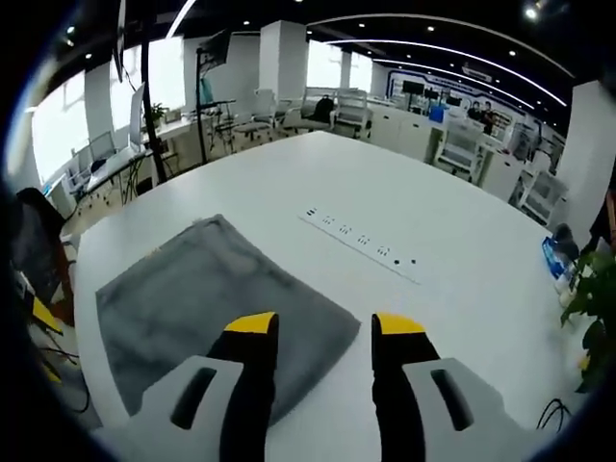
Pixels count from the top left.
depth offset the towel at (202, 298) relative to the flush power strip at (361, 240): -11.8cm
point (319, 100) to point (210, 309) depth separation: 216.9cm
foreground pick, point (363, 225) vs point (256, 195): Point (363, 225)
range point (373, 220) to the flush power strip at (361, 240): 6.9cm
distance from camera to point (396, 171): 63.0cm
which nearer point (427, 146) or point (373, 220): Point (373, 220)
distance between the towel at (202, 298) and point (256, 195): 28.5cm
